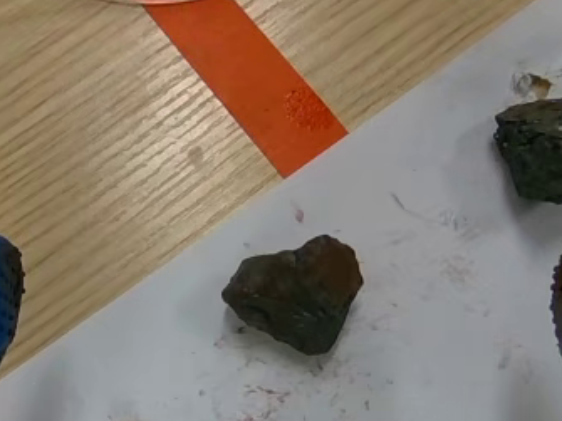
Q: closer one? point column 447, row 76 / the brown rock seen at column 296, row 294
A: The brown rock seen at column 296, row 294
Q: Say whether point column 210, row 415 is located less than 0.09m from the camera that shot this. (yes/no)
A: No
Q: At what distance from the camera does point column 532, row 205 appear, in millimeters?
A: 159mm
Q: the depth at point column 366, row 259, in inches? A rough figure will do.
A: 6in
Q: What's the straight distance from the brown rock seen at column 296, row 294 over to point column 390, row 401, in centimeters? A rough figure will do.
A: 3cm
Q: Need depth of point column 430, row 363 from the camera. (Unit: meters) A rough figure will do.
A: 0.15m
